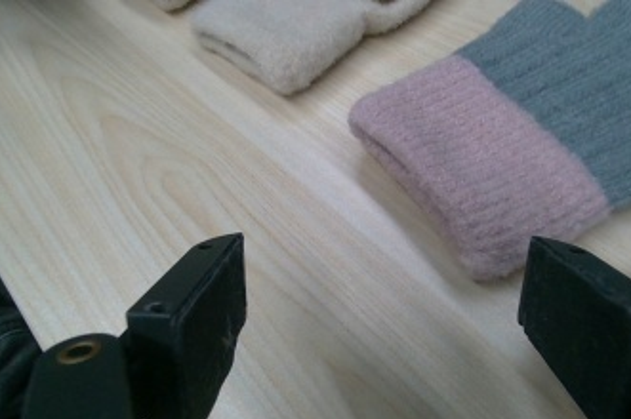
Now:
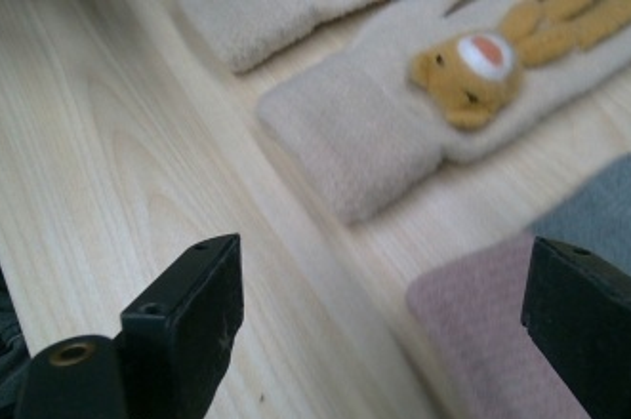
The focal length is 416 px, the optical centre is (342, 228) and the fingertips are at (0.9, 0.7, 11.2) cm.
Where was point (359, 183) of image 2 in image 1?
[292, 49]
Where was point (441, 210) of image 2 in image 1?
[376, 74]
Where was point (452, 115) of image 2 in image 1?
out of view
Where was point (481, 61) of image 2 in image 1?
out of view
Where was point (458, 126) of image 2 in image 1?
out of view
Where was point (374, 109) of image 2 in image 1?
out of view
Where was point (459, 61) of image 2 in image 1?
out of view
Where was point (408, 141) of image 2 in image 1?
[332, 12]
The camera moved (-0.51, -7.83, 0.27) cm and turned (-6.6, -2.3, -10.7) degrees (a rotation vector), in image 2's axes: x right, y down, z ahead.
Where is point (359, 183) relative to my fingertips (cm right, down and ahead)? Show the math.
Match in image 1: (292, 49)
Lens distortion: small
With the camera's turn undone = (292, 49) rotated by (6.6, 2.3, 10.7) degrees = (347, -15)
Parallax in y = -15 - 183 = -198 px
Pixels from centre = -15 - 228 = -243 px
Depth = (focal length * move down - pixels from centre * move ahead) / parallax = (416 * (-7.83) - (-243) * 0.27) / (-198) = (-3257.28 - (-65.61)) / (-198) = -3191.67 / (-198) = 16.1 cm
Right of the camera = (x - centre x) * depth / focal length = (359 - 342) * 16.1 / 416 = 0.7 cm
Down from the camera = (y - centre y) * depth / focal length = (183 - 228) * 16.1 / 416 = -1.7 cm
From the fingertips = (right, down, depth) - fingertips = (0.7, -1.7, 16.1) - (0.9, 0.7, 11.2) = (-0.2, -2.4, 4.9) cm
Would the fingertips close on that exact spot? no
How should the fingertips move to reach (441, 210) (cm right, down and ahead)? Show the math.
Match in image 1: (376, 74)
Lens distortion: small
With the camera's turn undone = (376, 74) rotated by (6.6, 2.3, 10.7) degrees = (429, 27)
Parallax in y = 27 - 210 = -183 px
Pixels from centre = 27 - 228 = -201 px
Depth = (focal length * move down - pixels from centre * move ahead) / parallax = (416 * (-7.83) - (-201) * 0.27) / (-183) = (-3257.28 - (-54.27)) / (-183) = -3203.01 / (-183) = 17.5 cm
Right of the camera = (x - centre x) * depth / focal length = (441 - 342) * 17.5 / 416 = 4.2 cm
Down from the camera = (y - centre y) * depth / focal length = (210 - 228) * 17.5 / 416 = -0.8 cm
From the fingertips = (right, down, depth) - fingertips = (4.2, -0.8, 17.5) - (0.9, 0.7, 11.2) = (3.3, -1.5, 6.3) cm
Would the fingertips close on that exact spot? no
